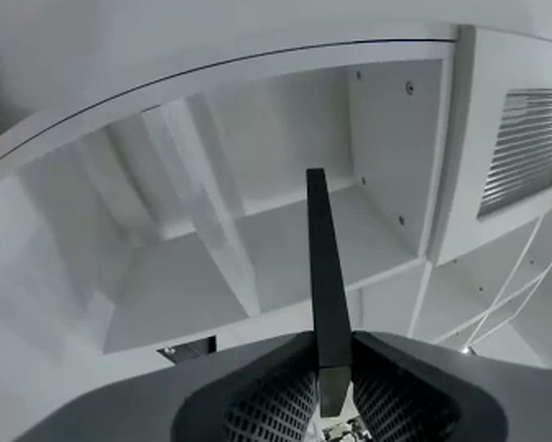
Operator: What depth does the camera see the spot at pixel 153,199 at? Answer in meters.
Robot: 0.426 m or so.
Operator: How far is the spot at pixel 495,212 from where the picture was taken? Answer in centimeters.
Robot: Roughly 25.4 cm.
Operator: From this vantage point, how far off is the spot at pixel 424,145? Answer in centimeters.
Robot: I'd estimate 20.8 cm.
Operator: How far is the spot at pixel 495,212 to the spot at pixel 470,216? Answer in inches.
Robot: Around 2.8 in, point to point.
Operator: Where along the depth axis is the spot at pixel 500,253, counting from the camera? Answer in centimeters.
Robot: Close to 44.4 cm.
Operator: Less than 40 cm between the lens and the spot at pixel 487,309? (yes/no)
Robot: no
